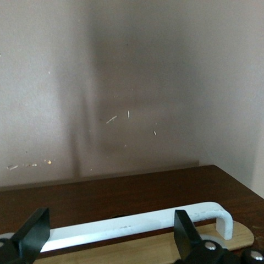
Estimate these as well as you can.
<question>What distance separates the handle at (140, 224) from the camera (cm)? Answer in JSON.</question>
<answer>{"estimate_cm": 17.1}</answer>
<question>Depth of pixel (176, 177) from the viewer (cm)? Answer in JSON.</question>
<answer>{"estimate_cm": 29.8}</answer>
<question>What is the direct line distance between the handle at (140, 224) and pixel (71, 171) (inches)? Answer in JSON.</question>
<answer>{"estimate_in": 5.9}</answer>
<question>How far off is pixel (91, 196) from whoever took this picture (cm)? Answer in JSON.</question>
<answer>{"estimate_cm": 25.4}</answer>
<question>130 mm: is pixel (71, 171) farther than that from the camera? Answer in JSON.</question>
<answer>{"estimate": true}</answer>
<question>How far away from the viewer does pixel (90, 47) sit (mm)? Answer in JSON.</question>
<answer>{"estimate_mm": 255}</answer>
